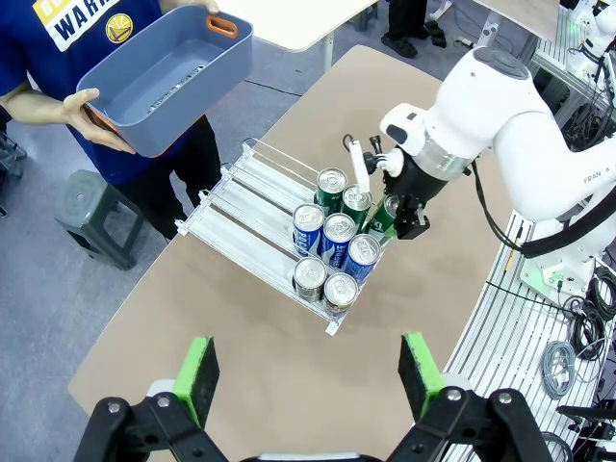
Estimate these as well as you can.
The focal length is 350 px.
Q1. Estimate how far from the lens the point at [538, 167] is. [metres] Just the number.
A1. 0.310

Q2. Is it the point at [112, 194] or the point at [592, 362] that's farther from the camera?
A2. point at [112, 194]

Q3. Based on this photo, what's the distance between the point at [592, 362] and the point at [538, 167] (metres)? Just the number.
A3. 0.816

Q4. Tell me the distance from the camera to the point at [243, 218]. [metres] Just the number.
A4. 0.702

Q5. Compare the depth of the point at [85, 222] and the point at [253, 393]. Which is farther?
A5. point at [85, 222]

